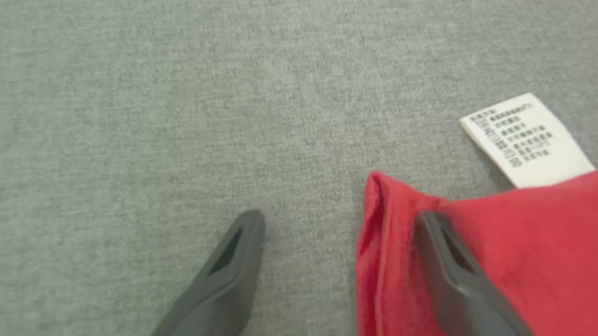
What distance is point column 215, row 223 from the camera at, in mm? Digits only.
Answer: 97
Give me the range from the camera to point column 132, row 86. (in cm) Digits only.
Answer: 11.7
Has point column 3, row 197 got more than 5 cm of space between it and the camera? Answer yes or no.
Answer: Yes.
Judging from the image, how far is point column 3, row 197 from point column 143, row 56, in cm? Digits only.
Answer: 5.5
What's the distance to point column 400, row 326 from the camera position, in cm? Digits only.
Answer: 8.5
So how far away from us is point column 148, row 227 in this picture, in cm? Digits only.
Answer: 9.6
